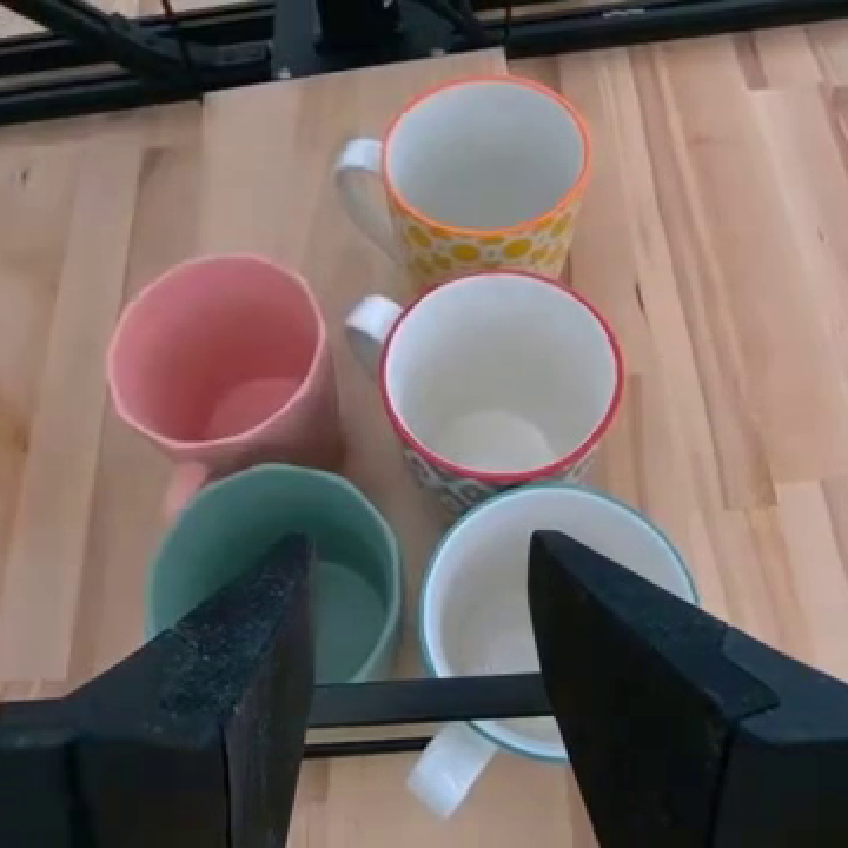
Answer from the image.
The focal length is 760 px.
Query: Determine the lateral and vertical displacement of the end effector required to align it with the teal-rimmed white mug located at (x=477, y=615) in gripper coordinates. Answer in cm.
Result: To center the teal-rimmed white mug located at (x=477, y=615) on the tool axis, the gripper moves 2.8 cm to the right and 8.6 cm down.
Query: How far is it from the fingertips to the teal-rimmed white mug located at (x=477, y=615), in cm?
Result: The fingertips are 14.3 cm from the teal-rimmed white mug located at (x=477, y=615).
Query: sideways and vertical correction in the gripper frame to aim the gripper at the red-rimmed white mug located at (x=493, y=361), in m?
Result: In the tool frame, pointing the fingers straight at the red-rimmed white mug located at (x=493, y=361) calls for a shift of 0.048 m to the right and 0.033 m down.
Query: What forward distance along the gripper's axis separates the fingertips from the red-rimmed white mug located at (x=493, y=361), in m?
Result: The red-rimmed white mug located at (x=493, y=361) is 0.222 m ahead.
